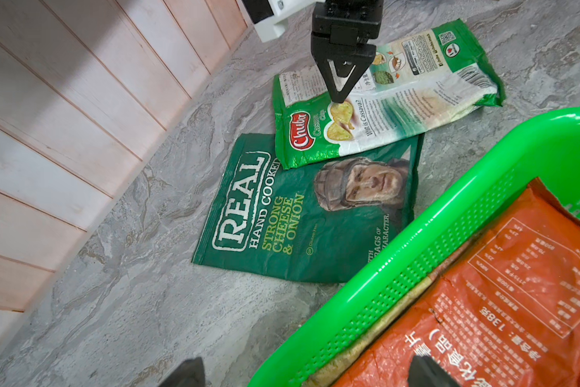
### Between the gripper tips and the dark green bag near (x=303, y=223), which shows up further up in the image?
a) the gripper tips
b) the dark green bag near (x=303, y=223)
b) the dark green bag near (x=303, y=223)

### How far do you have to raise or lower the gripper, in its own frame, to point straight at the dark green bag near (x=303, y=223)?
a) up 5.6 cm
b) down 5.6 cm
b) down 5.6 cm

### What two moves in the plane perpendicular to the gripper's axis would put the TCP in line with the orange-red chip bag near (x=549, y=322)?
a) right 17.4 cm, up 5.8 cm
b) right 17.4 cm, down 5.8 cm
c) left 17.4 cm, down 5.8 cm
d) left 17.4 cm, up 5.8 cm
b) right 17.4 cm, down 5.8 cm

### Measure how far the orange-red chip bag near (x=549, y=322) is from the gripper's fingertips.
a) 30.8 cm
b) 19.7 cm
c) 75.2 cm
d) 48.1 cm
b) 19.7 cm

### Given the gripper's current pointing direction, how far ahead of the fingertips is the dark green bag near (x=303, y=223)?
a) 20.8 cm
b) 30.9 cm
a) 20.8 cm

